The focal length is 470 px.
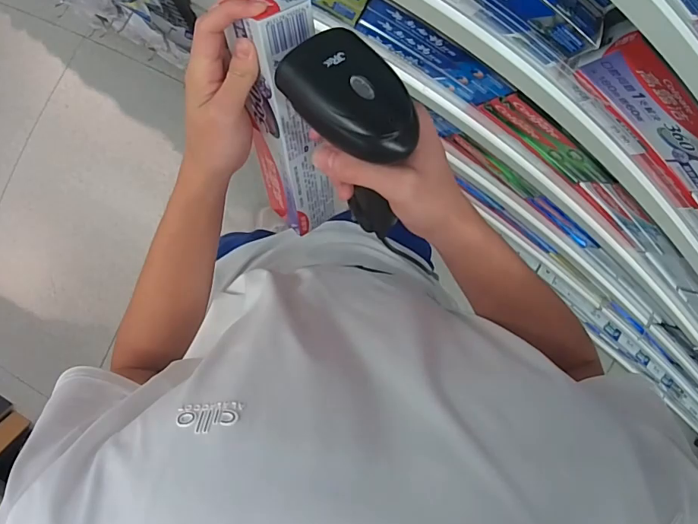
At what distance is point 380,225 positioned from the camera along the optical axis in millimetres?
385

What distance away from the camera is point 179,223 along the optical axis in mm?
357

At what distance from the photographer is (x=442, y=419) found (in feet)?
0.743

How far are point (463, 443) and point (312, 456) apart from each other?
0.073 metres

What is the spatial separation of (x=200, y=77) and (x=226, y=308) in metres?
0.202

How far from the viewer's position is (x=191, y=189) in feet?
1.124

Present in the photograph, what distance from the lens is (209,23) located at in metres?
0.266

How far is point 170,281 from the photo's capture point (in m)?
0.383

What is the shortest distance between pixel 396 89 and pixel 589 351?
301 mm

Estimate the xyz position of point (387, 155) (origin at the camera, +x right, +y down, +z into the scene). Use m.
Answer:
(0.024, -0.063, 0.277)

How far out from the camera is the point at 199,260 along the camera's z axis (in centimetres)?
39.0

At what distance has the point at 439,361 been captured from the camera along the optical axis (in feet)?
0.937

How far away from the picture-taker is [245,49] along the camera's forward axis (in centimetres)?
28.5

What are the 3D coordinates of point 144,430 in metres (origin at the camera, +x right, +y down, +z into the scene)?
(-0.106, 0.090, 0.220)

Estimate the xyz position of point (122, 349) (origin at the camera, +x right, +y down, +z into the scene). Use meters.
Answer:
(-0.207, 0.081, 0.392)
